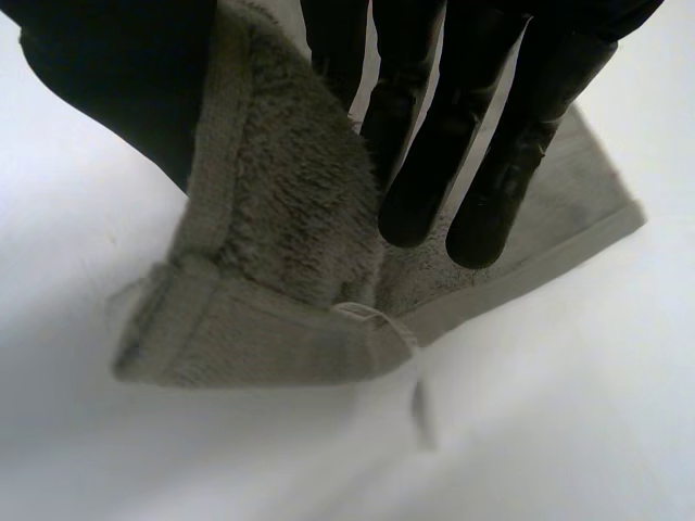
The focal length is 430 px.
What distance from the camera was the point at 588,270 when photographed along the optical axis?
29.3 centimetres

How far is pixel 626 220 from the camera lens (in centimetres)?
32.3
